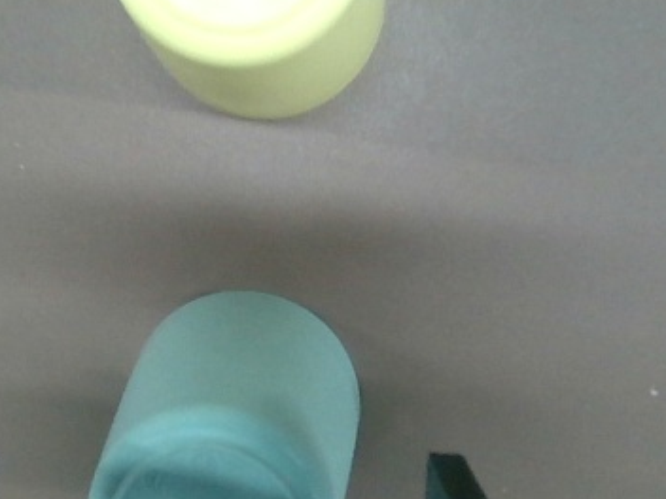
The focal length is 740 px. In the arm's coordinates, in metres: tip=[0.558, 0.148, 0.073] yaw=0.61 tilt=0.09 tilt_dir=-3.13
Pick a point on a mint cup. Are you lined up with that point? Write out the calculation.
Mint cup: pixel (245, 394)
Spot straight below the gripper: (217, 471)
Error right in the image ≈ 0.006 m
Error up in the image ≈ 0.015 m
Image right, in the arm's axes = (cos(yaw), sin(yaw)) = (cos(0.61), sin(0.61)) = (0.820, 0.573)
Image up, in the arm's axes = (-sin(yaw), cos(yaw)) = (-0.573, 0.820)
Move = error right · image right + error up · image up = 0.006 · (0.820, 0.573) + 0.015 · (-0.573, 0.820) = (-0.004, 0.016) m
Goal = tip + move = (0.558, 0.148) + (-0.004, 0.016) = (0.554, 0.164) m
Distance to move = √((-0.004)² + 0.016²) = 0.016 m
Lined up (within 0.02 m)? 0.016 < 0.02, so yes
